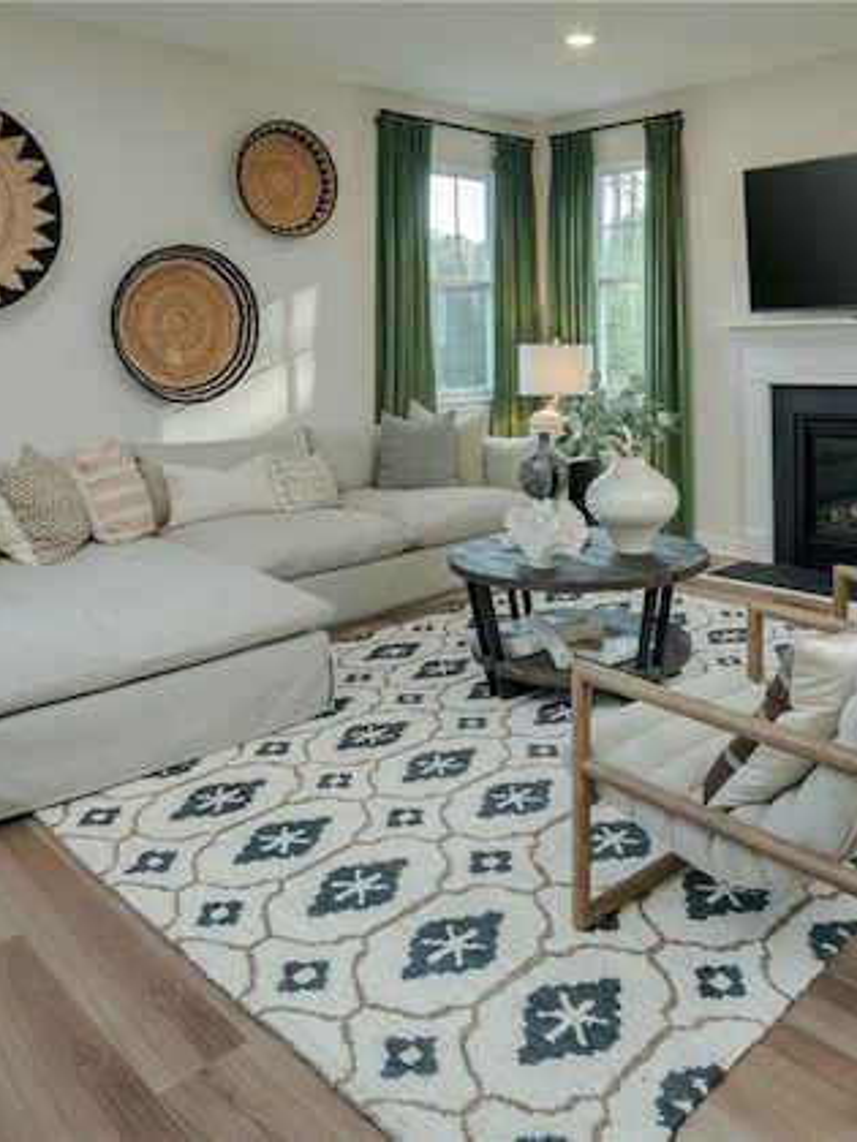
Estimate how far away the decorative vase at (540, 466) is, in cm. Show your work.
Endpoints: (542, 432), (542, 500)
Physical size ≈ 25.2 cm
Apparent size = 500 − 432 = 68 px
Focal length ≈ 1060 px
Distance = focal length × physical size ÷ apparent size = 1060 × 25.2 ÷ 68 = 392.8 cm
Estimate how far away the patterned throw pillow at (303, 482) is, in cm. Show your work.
Endpoints: (272, 482), (336, 482)
Physical size ≈ 30.0 cm
Apparent size = 336 − 272 = 64 px
Distance = focal length × physical size ÷ apparent size = 1060 × 30.0 ÷ 64 = 496.9 cm
